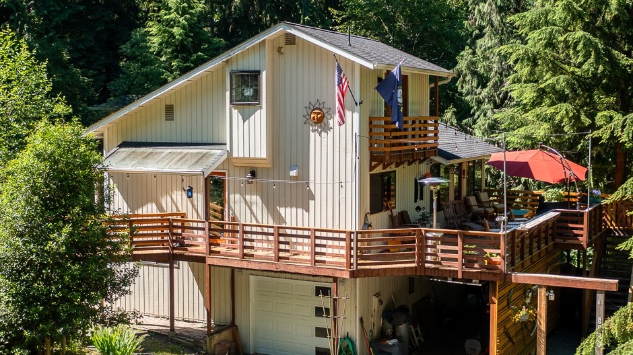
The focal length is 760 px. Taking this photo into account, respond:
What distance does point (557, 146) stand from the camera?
24455 millimetres

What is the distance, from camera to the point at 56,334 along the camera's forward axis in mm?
13674

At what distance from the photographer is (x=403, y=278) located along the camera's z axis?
20.8 m

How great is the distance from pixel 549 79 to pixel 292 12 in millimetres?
16450

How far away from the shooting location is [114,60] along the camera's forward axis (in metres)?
38.1

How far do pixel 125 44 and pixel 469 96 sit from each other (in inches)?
633

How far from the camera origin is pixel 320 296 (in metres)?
18.8

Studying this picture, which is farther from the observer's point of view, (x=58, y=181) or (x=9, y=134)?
(x=9, y=134)

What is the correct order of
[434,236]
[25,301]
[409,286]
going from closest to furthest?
[25,301]
[434,236]
[409,286]

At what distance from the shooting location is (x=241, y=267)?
18.2 meters

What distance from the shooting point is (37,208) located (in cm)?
1378

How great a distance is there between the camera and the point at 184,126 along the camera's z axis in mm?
20665

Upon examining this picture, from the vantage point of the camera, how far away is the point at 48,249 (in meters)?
13.6

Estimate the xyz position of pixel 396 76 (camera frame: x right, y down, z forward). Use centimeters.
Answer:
(182, -229, 1710)

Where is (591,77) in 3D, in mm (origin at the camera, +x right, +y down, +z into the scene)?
(8579, -3117, 23678)

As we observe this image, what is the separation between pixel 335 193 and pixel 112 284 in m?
6.33

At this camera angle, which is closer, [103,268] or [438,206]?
[103,268]

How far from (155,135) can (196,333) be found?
18.4 ft

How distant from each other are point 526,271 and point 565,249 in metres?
3.61

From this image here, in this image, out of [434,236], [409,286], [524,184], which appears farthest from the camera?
[524,184]

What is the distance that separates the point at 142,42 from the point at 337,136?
17756mm

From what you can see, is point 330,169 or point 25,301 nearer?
point 25,301

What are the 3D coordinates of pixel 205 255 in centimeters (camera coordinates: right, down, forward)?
(-274, 193, 1866)
